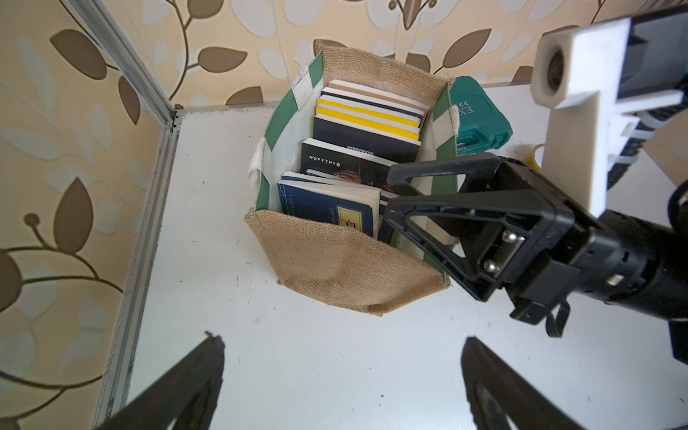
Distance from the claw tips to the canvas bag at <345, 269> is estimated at 7 in.
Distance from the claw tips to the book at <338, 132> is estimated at 11 in.
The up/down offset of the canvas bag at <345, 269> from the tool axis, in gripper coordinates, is 3 in down.
